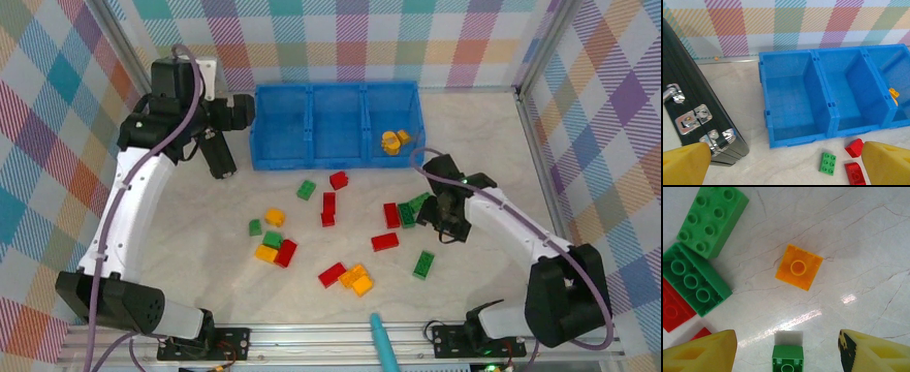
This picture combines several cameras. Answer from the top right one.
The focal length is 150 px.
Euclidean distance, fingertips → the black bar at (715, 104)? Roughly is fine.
Approximately 7 in
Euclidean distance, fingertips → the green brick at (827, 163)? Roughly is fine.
Approximately 13 in
